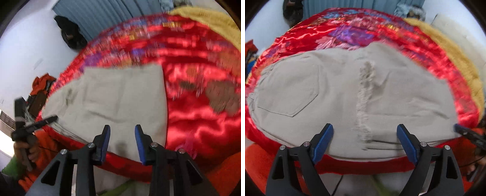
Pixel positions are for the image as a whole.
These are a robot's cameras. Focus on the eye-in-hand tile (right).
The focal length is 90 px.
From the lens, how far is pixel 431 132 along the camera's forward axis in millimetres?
142

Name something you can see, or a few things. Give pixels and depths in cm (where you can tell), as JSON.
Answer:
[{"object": "pants", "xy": [338, 93], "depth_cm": 15.3}, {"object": "bedspread", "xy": [350, 35], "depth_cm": 29.2}, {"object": "blanket", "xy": [456, 57]}]

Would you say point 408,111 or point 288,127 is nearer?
point 288,127

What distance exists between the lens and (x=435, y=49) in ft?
1.480

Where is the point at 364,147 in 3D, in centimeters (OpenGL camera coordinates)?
(0.0, -6.1, -10.9)

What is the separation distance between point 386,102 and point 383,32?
381mm

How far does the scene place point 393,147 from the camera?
116mm

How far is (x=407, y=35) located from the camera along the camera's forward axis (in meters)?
0.450

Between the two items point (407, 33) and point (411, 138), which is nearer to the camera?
point (411, 138)

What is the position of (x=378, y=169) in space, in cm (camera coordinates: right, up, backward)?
(2.2, -10.9, -11.5)

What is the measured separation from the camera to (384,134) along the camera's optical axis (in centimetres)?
12.6

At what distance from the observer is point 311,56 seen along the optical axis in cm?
19.4

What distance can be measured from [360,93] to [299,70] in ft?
0.500

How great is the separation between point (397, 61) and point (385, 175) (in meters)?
0.273

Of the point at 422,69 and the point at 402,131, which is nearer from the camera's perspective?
the point at 402,131

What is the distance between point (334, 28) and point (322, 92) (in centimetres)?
33.4

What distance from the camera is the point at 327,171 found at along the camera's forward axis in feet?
0.322

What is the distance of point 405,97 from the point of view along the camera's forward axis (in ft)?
0.590
